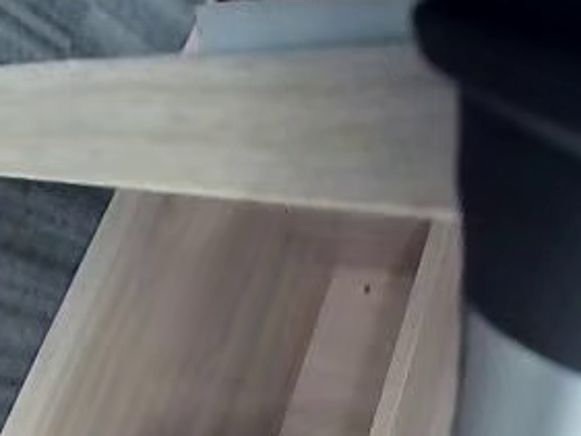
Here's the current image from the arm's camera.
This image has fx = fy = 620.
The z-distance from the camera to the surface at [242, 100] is 97 mm.
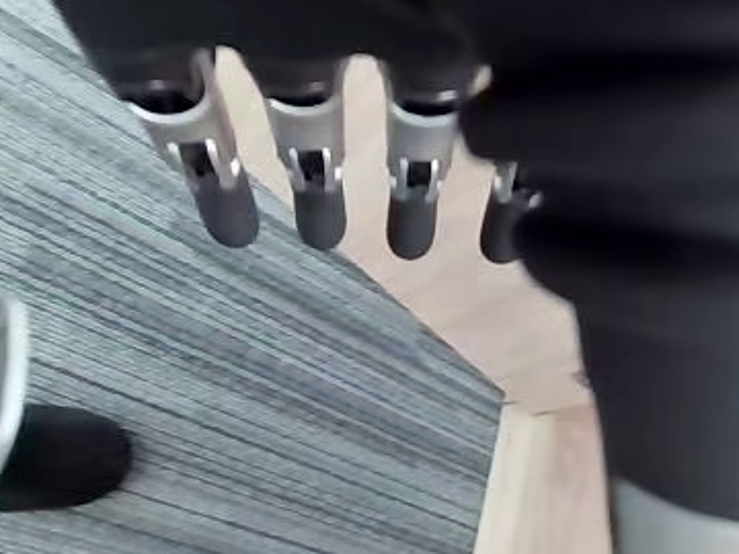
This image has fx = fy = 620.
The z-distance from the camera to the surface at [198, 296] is 493 mm.
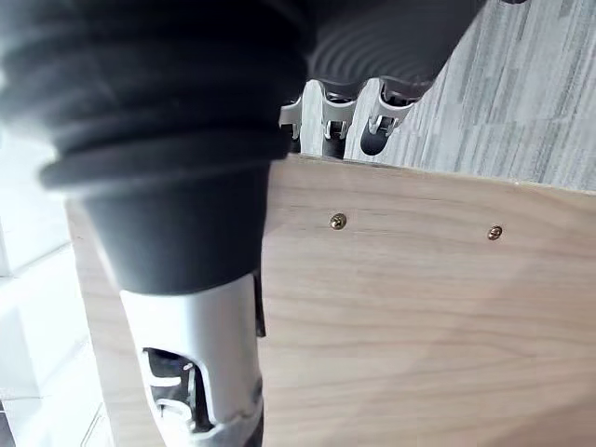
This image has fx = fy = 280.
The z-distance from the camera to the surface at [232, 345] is 94 mm.
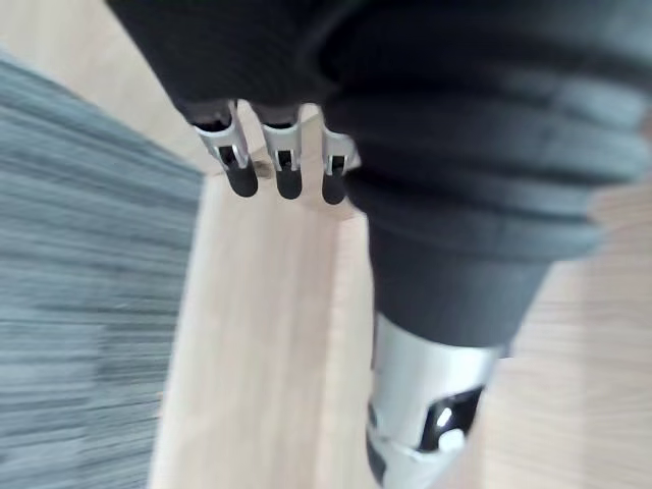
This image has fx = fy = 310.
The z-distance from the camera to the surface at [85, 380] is 484 mm.
